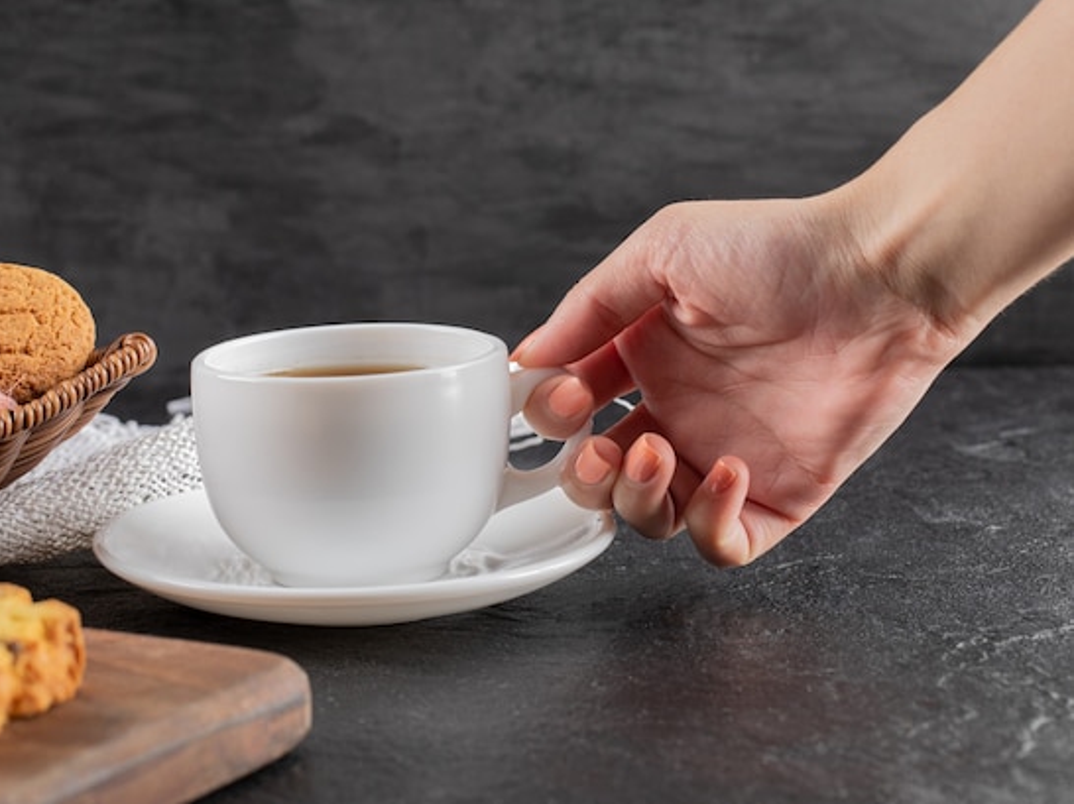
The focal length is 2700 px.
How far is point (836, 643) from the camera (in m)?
0.73
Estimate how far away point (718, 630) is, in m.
0.74
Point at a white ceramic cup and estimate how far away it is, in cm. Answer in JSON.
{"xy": [360, 449], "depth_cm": 72.6}
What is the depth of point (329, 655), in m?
0.72
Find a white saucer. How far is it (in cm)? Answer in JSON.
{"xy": [248, 592], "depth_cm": 71.1}
